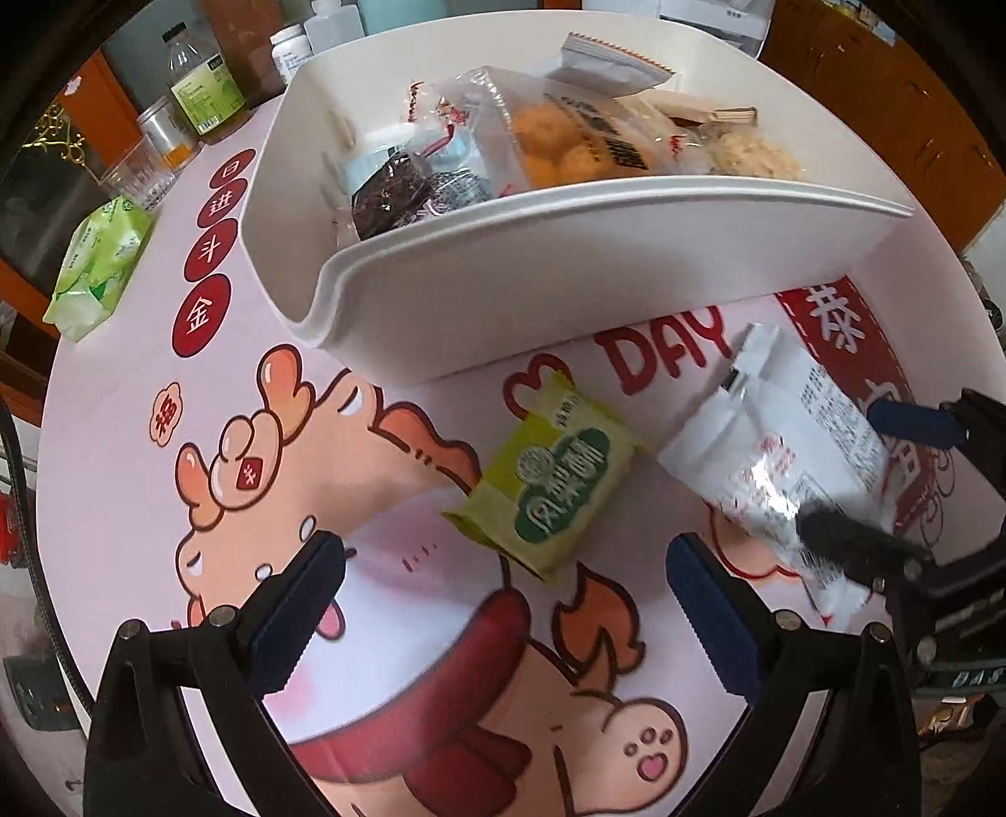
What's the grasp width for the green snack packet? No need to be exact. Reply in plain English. Around 4 centimetres across.
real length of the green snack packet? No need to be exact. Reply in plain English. 6 centimetres.
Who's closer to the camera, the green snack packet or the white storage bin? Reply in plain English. The white storage bin sits closer.
